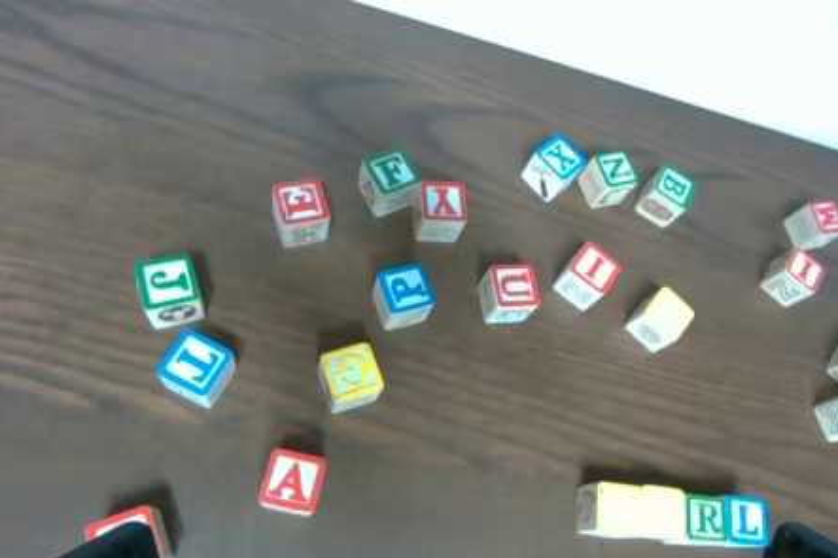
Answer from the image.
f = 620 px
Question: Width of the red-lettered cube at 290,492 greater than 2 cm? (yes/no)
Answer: Yes.

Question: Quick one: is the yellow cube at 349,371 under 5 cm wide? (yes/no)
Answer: Yes.

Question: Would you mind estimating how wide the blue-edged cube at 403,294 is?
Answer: 4 cm.

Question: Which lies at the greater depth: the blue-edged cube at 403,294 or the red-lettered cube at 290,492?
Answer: The blue-edged cube.

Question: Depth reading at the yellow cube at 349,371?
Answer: 36 cm.

